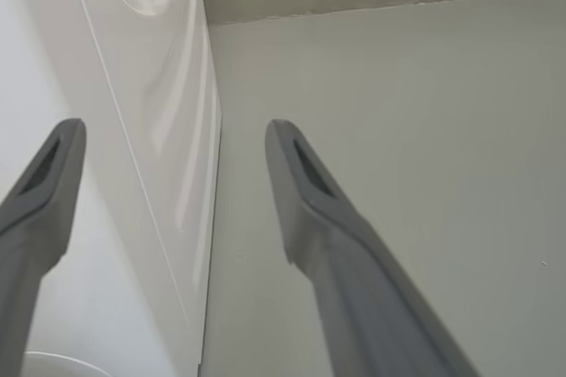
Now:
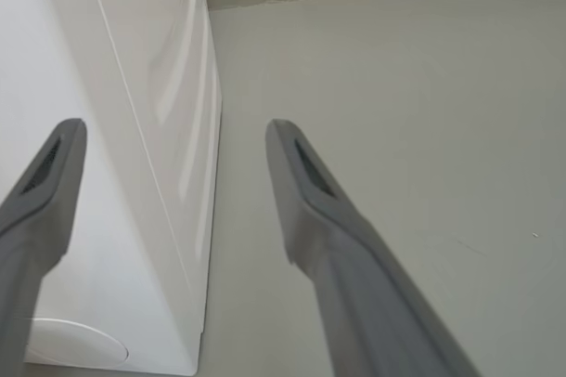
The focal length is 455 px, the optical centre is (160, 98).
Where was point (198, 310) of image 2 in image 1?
[195, 340]
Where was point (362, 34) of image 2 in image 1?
[363, 51]
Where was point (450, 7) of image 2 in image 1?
[452, 24]
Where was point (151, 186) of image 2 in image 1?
[145, 216]
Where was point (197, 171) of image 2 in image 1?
[194, 194]
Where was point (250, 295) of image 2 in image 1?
[250, 323]
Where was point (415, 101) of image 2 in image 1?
[418, 121]
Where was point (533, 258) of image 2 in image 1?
[542, 286]
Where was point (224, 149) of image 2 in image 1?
[223, 168]
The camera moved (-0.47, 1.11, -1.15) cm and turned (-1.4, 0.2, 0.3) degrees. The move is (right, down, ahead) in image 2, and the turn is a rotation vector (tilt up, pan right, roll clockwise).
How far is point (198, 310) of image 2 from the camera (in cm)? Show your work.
In image 1: (195, 340)
Lens distortion: small
Without the rotation = (195, 340) rotated by (1.4, -0.2, -0.3) degrees = (194, 326)
Parallax in y = 326 - 310 = 16 px
Pixels from centre = 326 - 98 = 228 px
Depth = (focal length × move down - pixels from centre × move ahead) / parallax = (455 × 1.11 - 228 × (-1.15)) / 16 = (505.05 - (-262.2)) / 16 = 767.25 / 16 = 48.0 cm
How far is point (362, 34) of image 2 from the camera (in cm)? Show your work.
In image 1: (363, 51)
Lens distortion: small
Without the rotation = (363, 51) rotated by (1.4, -0.2, -0.3) degrees = (361, 39)
Parallax in y = 39 - 34 = 5 px, too small to triangulate
Estimated depth ≈ 91.1 cm
